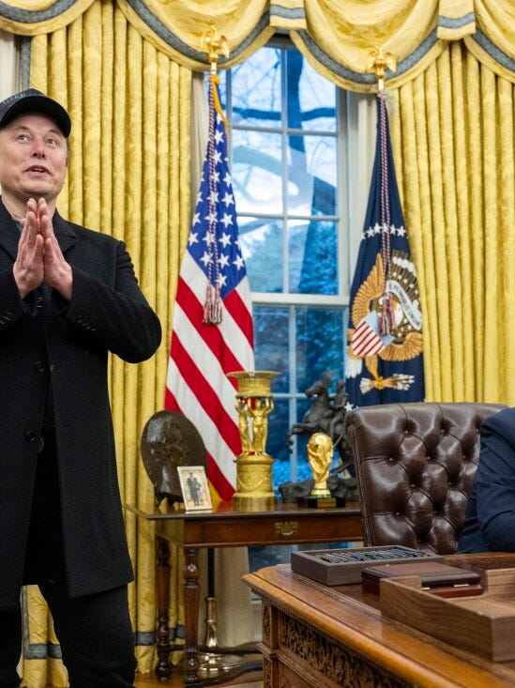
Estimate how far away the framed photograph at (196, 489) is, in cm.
340.2
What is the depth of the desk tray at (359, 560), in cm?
142.9
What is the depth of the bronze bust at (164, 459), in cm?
351.0
